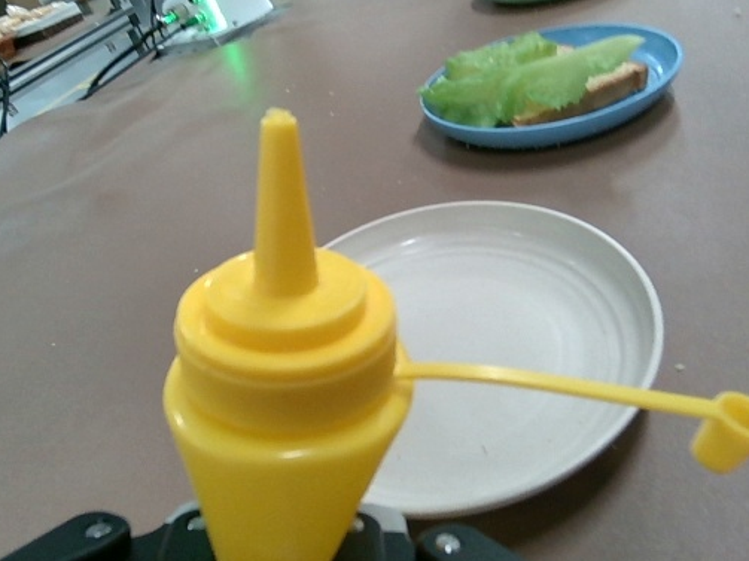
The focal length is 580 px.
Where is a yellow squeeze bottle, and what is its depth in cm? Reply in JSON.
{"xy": [286, 401], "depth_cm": 8.9}
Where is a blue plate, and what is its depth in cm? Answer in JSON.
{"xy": [660, 51], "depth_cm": 44.7}
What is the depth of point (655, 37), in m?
0.458
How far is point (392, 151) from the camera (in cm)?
48.4
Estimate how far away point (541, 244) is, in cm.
31.1
